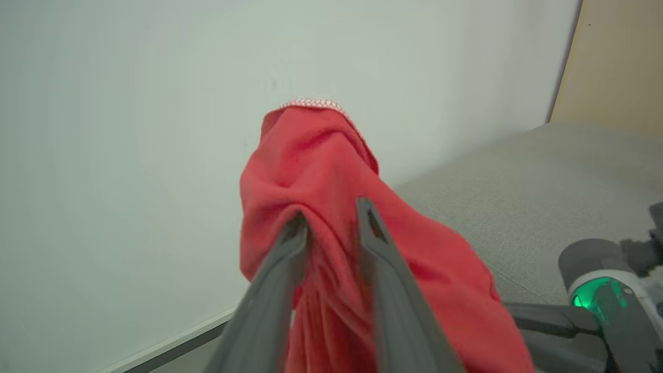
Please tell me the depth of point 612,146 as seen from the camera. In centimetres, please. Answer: 75.2 cm
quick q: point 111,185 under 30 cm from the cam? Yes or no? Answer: No
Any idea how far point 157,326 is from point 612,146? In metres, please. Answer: 1.327 m
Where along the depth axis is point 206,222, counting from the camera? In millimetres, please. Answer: 556 mm
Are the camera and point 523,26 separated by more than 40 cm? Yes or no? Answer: Yes
